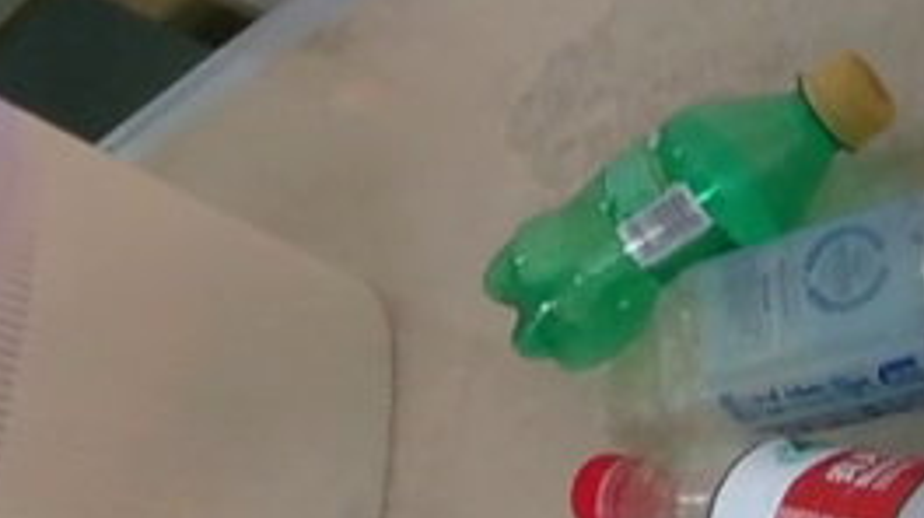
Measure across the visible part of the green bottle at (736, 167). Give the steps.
Physical span ≈ 15.9 cm
Opposite edges: (515, 328), (872, 70)
Apparent span = sqrt((872 - 515)^2 + (328 - 70)^2) = 440 px
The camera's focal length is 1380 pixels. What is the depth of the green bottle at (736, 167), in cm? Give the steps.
Depth = focal length * physical span / apparent span = 1380 * 15.9 / 440 = 49.9 cm
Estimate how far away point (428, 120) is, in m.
0.697
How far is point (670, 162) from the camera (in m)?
0.481
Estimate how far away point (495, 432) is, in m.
0.592
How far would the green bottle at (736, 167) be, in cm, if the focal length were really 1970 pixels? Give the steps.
Depth = focal length * physical span / apparent span = 1970 * 15.9 / 440 = 71.2 cm
